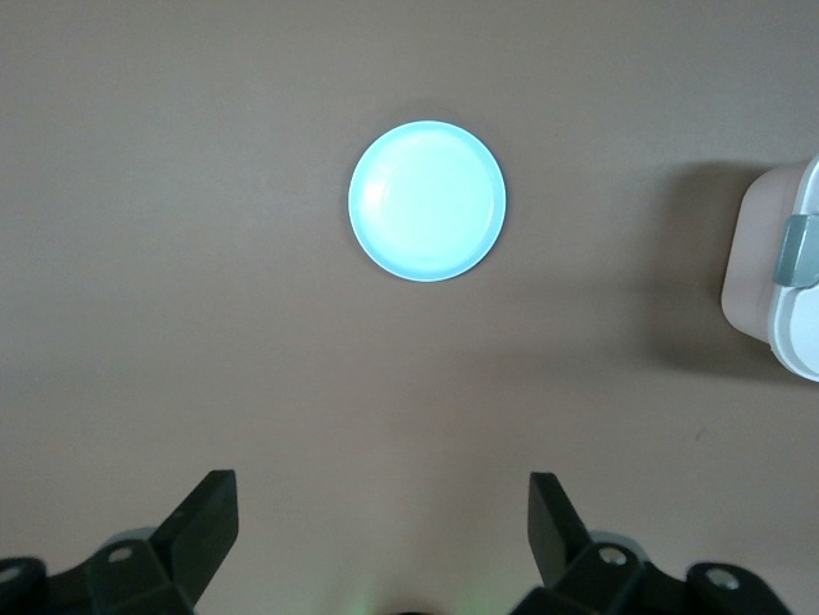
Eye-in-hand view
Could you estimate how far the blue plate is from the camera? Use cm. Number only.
59.3
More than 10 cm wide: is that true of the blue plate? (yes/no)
yes
